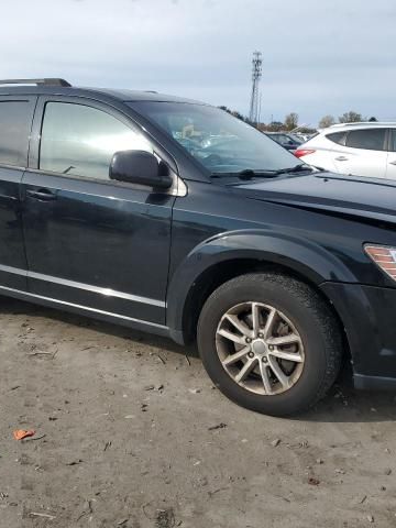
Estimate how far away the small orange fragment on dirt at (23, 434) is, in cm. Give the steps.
Endpoints: (13, 435), (34, 432)
Actual size: about 11.2 cm
Size in the image = sqrt((34 - 13)^2 + (435 - 432)^2) = 21 px
Focal length: about 570 px
Depth = focal length * actual size / size in the image = 570 * 11.2 / 21 = 304.0 cm
